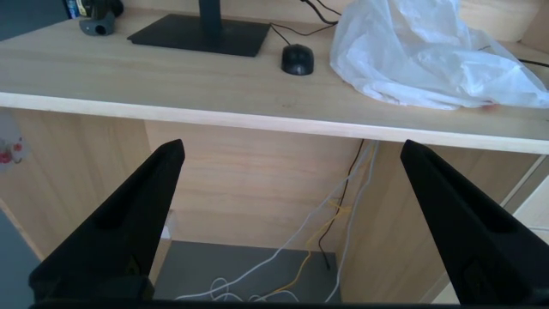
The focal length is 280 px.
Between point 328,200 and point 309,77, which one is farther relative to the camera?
point 328,200

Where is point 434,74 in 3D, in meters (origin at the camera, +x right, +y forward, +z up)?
(0.190, 0.311, 0.100)

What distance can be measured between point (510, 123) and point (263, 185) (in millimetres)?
722

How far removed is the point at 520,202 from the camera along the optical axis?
0.366 m

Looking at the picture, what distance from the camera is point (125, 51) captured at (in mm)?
425

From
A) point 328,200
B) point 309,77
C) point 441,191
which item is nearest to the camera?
point 441,191

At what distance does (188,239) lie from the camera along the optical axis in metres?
1.159

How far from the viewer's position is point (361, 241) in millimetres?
887

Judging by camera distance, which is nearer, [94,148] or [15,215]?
[15,215]

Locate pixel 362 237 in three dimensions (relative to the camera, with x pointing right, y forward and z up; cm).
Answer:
(30.1, 88.0, -24.3)

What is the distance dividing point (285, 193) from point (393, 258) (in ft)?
1.349

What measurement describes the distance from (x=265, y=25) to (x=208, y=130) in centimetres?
37.4

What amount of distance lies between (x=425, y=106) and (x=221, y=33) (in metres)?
0.363

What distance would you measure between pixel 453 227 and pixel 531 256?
0.070ft

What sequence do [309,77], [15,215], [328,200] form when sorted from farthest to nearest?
[328,200], [15,215], [309,77]

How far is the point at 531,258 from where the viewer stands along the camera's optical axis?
68 mm

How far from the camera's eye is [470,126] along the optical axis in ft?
1.019

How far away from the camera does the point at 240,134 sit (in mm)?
851

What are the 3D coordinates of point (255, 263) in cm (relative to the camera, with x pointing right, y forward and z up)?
(-5.2, 109.0, -40.1)

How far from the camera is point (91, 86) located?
0.341 meters

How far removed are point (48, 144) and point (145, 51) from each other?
0.254 m

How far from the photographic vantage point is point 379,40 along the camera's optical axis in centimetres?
36.8

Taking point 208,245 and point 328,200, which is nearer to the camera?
point 328,200
